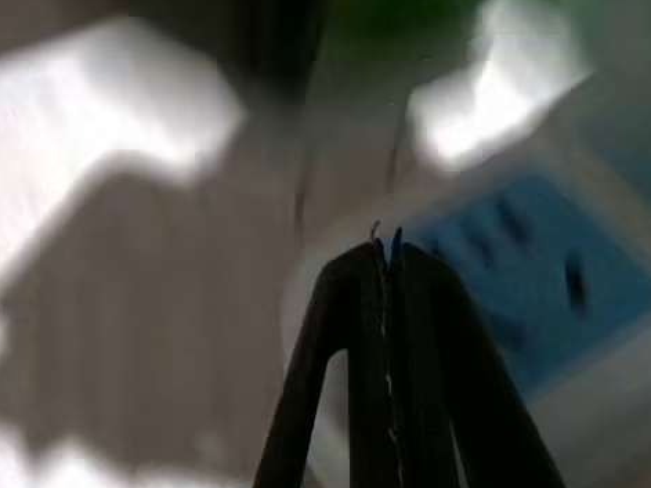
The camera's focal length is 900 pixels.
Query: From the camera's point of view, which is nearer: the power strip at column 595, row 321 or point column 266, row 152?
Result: The power strip at column 595, row 321 is closer to the camera.
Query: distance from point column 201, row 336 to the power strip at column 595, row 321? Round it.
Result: I get 3 inches.
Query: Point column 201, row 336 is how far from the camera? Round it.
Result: I'd estimate 7 inches.
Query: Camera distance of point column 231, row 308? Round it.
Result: Roughly 7 inches.
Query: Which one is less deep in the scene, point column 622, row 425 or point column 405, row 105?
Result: It's point column 622, row 425.
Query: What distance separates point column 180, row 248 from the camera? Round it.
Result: Around 8 inches.
